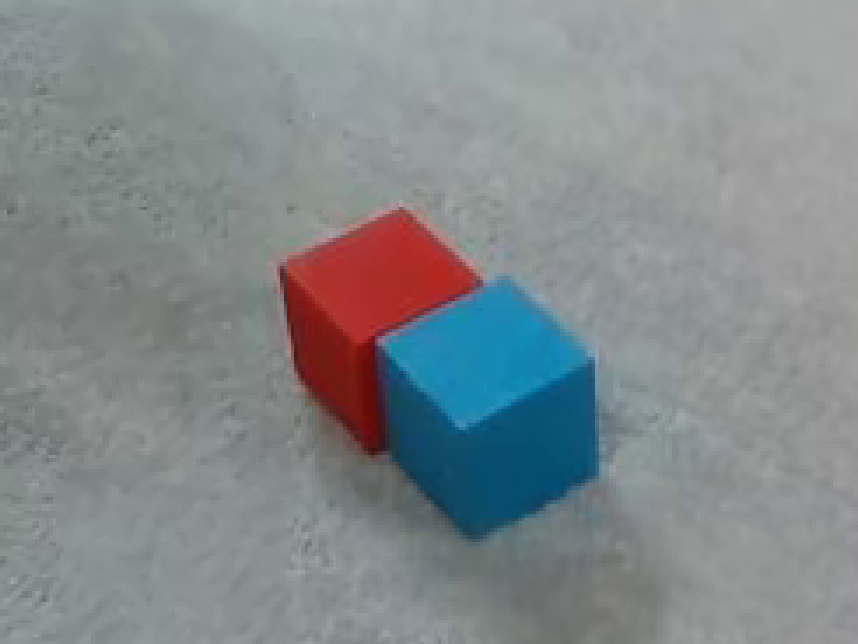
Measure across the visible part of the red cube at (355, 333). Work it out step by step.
Actual size ≈ 5.4 cm
Edges: (305, 384), (446, 243)
Apparent size = √((446 − 305)² + (384 − 243)²) = 199 px
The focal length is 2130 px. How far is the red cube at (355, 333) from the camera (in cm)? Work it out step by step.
Distance = focal length × actual size / apparent size = 2130 × 5.4 / 199 = 57.8 cm
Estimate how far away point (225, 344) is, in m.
0.585
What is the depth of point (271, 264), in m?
0.605
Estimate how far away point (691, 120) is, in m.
0.626
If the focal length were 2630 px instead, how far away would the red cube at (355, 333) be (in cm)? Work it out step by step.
Distance = focal length × actual size / apparent size = 2630 × 5.4 / 199 = 71.4 cm
